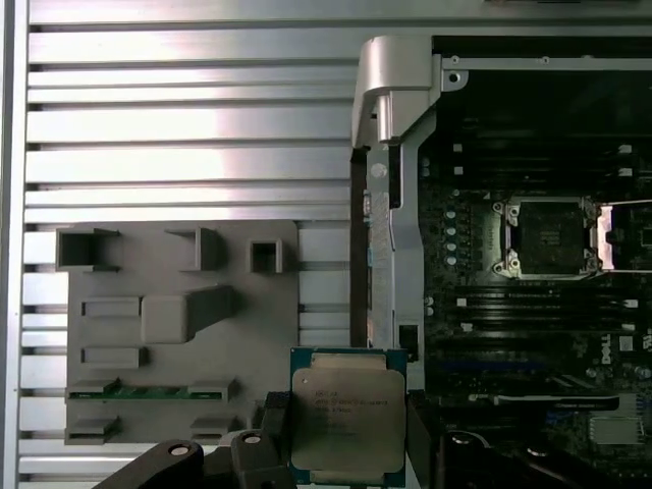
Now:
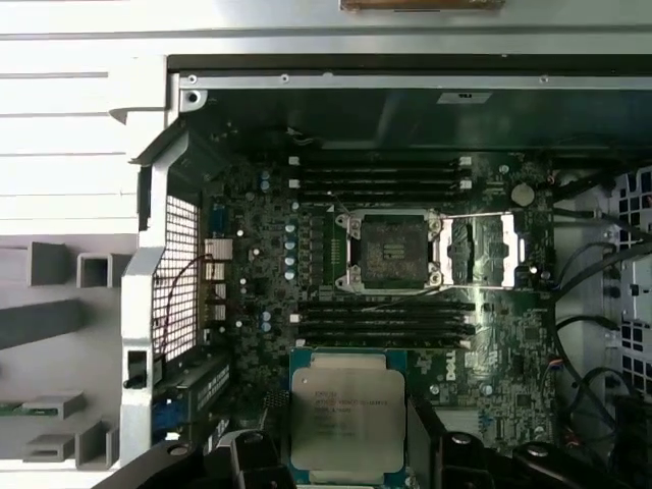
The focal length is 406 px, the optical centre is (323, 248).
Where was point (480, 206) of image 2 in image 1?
[633, 193]
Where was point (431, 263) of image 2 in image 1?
[586, 249]
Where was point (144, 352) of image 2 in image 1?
[414, 327]
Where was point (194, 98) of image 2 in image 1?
[454, 78]
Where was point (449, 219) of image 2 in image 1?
[609, 206]
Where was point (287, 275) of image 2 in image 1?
[450, 260]
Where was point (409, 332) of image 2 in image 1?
[564, 317]
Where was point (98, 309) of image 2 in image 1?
[251, 294]
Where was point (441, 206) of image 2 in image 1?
[594, 194]
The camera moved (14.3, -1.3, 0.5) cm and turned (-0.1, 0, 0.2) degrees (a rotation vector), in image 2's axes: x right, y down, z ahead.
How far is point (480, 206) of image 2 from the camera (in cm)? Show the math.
Same point in image 1: (633, 193)
Lens distortion: small
Corrected for the turn = (633, 193) rotated by (0.1, 0, -0.2) degrees = (633, 191)
Disparity in x = 633 − 480 = 153 px
Pixels from centre = 633 − 323 = 310 px
Depth = (focal length × move right − pixels from centre × move ahead) / disparity = (406 × 14.3 − 310 × 0.5) / 153 = (5805.8 − 155) / 153 = 5650.8 / 153 = 36.9 cm
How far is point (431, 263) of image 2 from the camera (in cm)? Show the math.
Same point in image 1: (586, 249)
Lens distortion: small
Corrected for the turn = (586, 249) rotated by (0.1, 0, -0.2) degrees = (586, 247)
Disparity in x = 586 − 431 = 155 px
Pixels from centre = 586 − 323 = 263 px
Depth = (focal length × move right − pixels from centre × move ahead) / disparity = (406 × 14.3 − 263 × 0.5) / 155 = (5805.8 − 131.5) / 155 = 5674.3 / 155 = 36.6 cm
